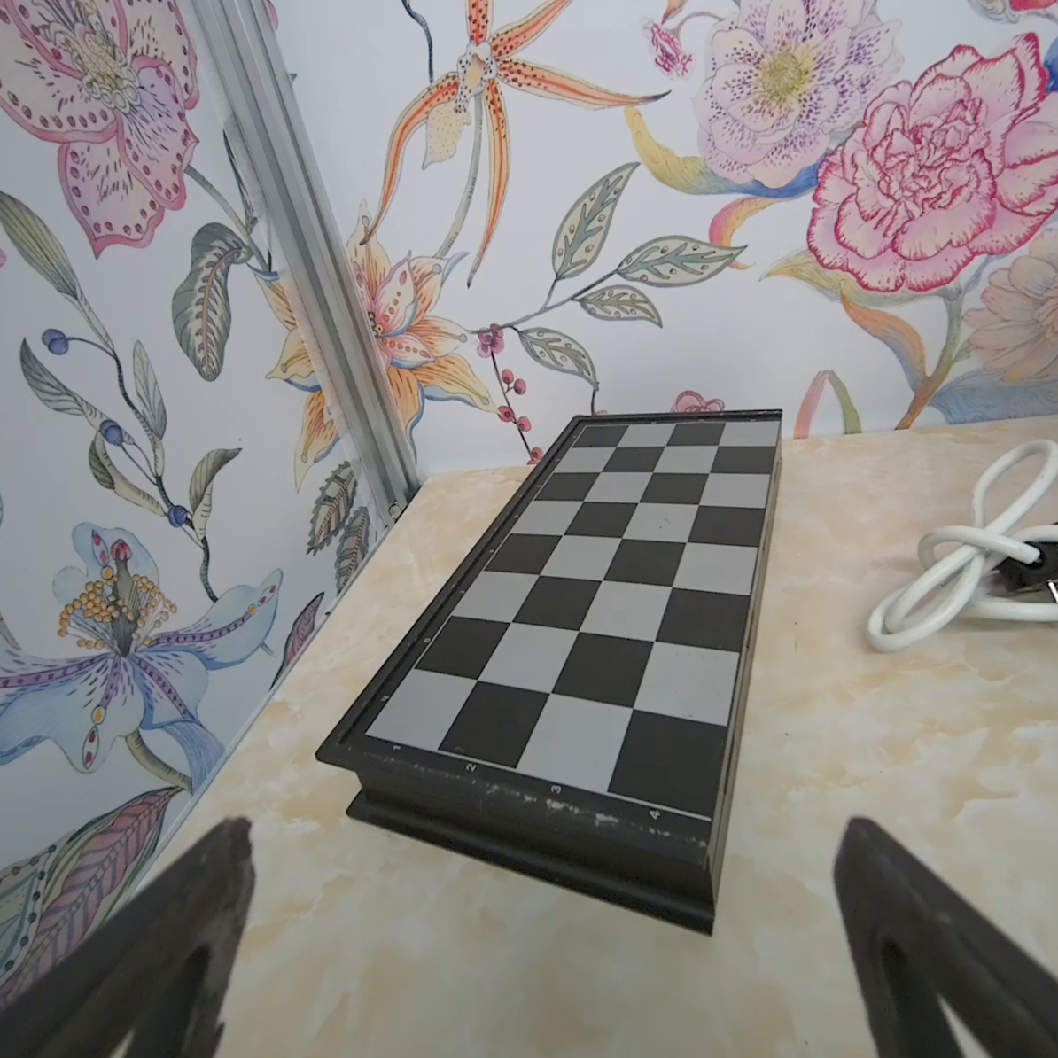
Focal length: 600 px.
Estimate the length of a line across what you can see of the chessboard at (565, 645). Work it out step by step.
Real size ≈ 16.1 cm
Edges: (415, 623), (747, 672)
Size in the image = √((747 - 415)² + (672 - 623)²) = 336 px
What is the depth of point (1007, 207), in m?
0.387
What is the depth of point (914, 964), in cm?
7.7
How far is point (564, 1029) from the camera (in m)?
0.186
